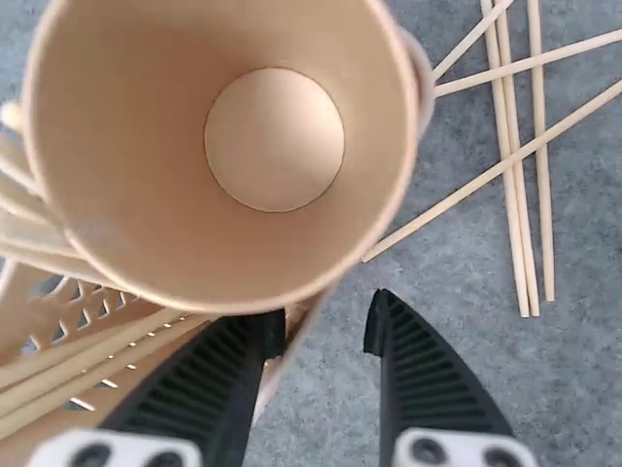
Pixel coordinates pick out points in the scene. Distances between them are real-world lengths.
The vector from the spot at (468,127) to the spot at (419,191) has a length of 46 mm.
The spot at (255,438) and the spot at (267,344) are 201 mm apart.
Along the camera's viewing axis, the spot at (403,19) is 259 mm out.
